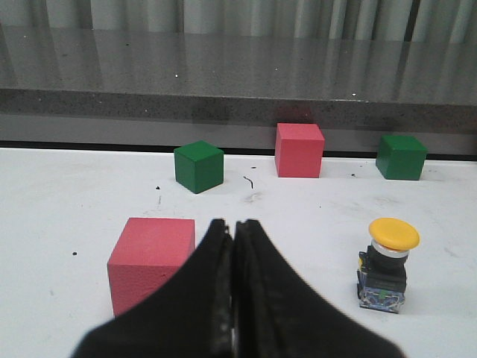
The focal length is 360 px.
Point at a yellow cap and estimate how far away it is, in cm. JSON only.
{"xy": [395, 234], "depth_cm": 29.3}
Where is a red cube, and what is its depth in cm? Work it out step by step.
Pixel: (300, 142)
Edge pixels: (299, 176), (300, 123)
Size in pixels = sqrt((300 - 299)**2 + (176 - 123)**2) = 53 px
True size ~ 7.9 cm
Distance = focal length * true size / size in pixels = 360 * 7.9 / 53 = 53.7 cm
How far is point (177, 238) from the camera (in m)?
0.30
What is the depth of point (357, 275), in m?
0.35
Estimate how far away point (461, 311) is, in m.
0.32
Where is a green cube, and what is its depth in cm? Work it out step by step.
Pixel: (197, 160)
Edge pixels: (197, 142), (201, 191)
Size in pixels = sqrt((201 - 197)**2 + (191 - 142)**2) = 49 px
True size ~ 6.8 cm
Distance = focal length * true size / size in pixels = 360 * 6.8 / 49 = 50.0 cm
